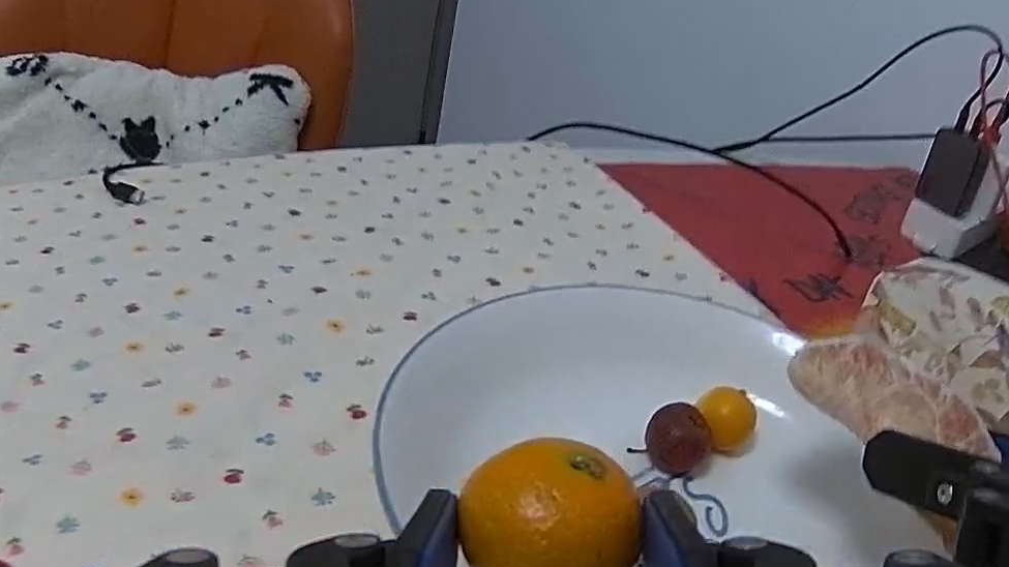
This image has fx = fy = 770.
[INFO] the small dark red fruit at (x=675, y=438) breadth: 24 millimetres
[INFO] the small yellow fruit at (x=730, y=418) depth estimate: 282 millimetres
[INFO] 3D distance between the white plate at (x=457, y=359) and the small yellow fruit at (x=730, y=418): 103 millimetres
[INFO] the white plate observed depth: 269 millimetres
